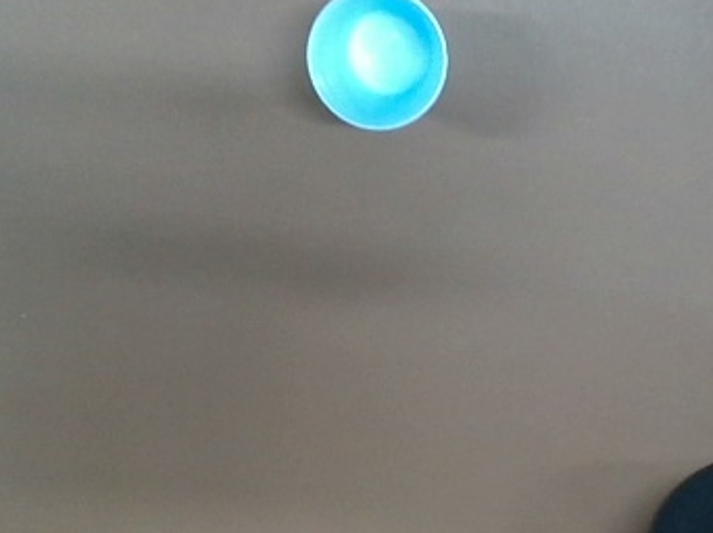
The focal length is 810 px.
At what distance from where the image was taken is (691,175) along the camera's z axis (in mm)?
516

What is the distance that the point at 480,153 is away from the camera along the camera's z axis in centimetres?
53.3

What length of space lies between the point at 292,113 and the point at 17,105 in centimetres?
18.4

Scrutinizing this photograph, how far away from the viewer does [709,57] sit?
0.49m

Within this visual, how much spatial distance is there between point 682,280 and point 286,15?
1.044 feet

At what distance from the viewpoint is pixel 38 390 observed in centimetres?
62.9

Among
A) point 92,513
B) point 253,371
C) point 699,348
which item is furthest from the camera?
point 92,513

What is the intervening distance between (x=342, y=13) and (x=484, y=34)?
0.318ft

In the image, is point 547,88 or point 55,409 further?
point 55,409

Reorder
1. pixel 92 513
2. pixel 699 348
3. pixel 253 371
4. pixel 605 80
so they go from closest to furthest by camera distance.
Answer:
pixel 605 80, pixel 699 348, pixel 253 371, pixel 92 513

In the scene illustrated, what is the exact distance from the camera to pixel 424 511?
0.62 metres

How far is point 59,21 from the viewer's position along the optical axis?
543 mm

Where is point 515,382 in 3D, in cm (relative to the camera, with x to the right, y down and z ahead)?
(11.6, 8.4, 57.7)

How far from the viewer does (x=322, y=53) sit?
47.7 cm

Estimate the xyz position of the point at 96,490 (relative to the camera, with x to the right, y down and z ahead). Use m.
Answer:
(-0.200, 0.175, 0.650)

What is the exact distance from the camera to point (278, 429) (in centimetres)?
61.4

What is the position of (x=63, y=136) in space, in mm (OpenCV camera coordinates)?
(-194, -87, 567)

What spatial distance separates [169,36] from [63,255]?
0.17 metres

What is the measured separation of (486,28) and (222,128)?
0.19 m

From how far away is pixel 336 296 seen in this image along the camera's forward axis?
1.888 ft

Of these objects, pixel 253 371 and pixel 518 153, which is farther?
pixel 253 371

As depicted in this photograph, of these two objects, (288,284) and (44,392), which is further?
(44,392)

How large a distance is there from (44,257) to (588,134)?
1.268 ft
